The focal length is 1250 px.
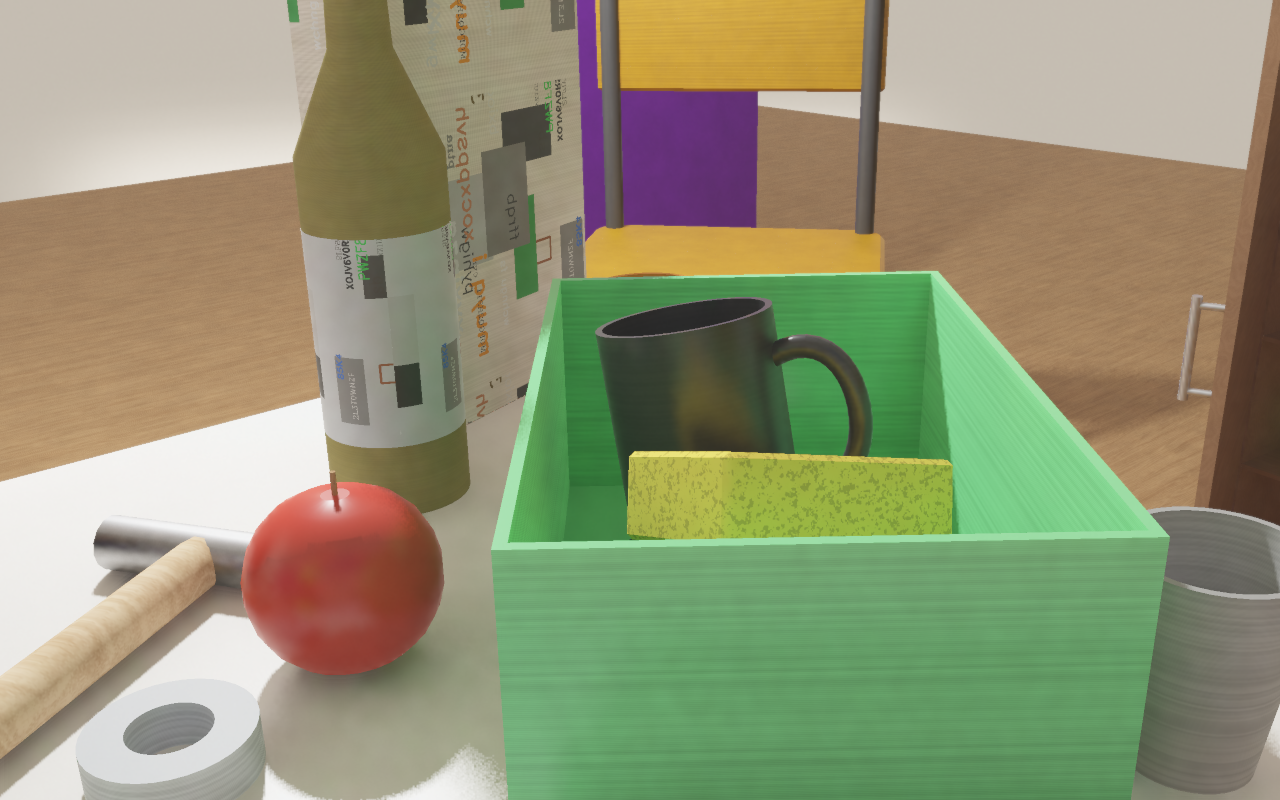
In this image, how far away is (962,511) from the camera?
588 mm

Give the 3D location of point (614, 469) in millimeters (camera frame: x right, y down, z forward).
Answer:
(-14, 38, 681)

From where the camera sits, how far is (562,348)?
647mm

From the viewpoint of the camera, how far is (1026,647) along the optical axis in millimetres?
380

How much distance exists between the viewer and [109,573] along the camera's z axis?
608 mm

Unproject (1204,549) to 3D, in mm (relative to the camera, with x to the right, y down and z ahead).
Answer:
(210, 56, 464)

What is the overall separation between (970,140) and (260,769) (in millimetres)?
5265

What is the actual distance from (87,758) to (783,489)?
0.865 feet

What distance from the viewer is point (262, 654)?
1.764ft

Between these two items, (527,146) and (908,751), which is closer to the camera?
(908,751)

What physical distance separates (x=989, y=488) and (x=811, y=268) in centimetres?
115.7

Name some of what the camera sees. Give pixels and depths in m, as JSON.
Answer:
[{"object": "cup", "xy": [1213, 652], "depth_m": 0.413}, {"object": "sponge", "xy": [785, 496], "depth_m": 0.424}]

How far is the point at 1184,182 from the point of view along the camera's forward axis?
14.510 ft

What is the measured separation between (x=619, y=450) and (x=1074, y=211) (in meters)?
3.819

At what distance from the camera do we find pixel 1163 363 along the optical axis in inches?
104.53

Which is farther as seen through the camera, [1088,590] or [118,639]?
[118,639]

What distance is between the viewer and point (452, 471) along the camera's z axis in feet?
2.199

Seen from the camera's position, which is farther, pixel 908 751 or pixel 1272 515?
pixel 1272 515
